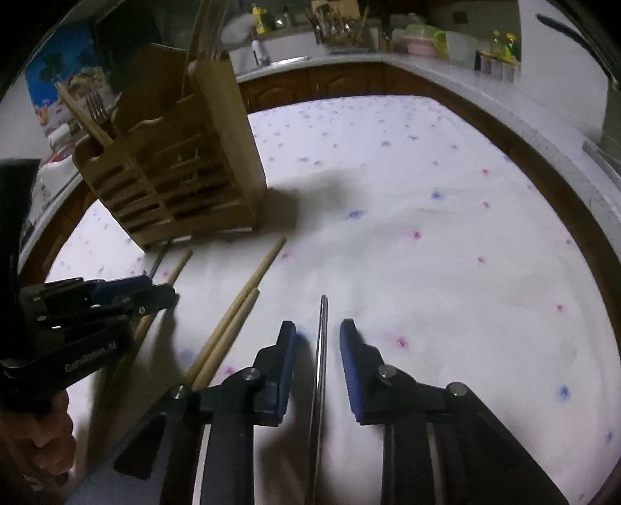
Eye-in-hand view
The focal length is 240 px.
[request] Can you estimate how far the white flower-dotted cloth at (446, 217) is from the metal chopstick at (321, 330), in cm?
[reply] Around 12 cm
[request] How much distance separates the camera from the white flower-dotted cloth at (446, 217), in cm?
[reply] Around 16 cm
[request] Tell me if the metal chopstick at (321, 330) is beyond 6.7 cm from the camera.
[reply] Yes
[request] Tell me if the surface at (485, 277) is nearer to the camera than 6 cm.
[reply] No
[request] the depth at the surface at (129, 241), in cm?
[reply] Around 22 cm
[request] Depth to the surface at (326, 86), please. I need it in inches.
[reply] Around 35 in
